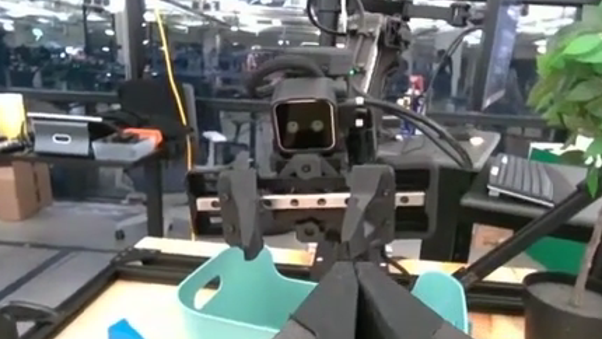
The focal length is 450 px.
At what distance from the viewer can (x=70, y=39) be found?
11.613ft

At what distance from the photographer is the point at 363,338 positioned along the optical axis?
0.278ft

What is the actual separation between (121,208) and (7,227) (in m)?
0.784

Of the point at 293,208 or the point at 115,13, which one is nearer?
the point at 293,208

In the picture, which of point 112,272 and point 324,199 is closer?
point 324,199

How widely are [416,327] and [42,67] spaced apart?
162.62 inches

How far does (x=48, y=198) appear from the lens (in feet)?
11.974

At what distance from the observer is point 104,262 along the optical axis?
8.993 feet

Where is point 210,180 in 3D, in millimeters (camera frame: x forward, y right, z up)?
(356, -70, -9)

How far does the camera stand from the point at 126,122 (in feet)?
7.438

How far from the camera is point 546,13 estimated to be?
3.185 metres

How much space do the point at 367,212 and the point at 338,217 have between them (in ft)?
0.148

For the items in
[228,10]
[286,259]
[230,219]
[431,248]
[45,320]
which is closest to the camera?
[230,219]

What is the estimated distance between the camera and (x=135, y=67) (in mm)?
3469

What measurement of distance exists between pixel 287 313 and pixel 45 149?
1.763 m

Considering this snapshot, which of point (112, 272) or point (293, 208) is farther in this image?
point (112, 272)

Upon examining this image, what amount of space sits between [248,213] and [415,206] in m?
0.126

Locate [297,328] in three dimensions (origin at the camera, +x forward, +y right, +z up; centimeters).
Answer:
(6.9, -0.1, -2.5)

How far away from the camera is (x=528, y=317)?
1.743 ft

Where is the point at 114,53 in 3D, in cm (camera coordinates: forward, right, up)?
(353.5, -141.7, 87.2)

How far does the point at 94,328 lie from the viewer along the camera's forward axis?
57.9 cm

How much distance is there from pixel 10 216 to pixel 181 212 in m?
1.355

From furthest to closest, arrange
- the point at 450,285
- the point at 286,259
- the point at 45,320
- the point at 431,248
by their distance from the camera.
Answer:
the point at 431,248, the point at 286,259, the point at 45,320, the point at 450,285
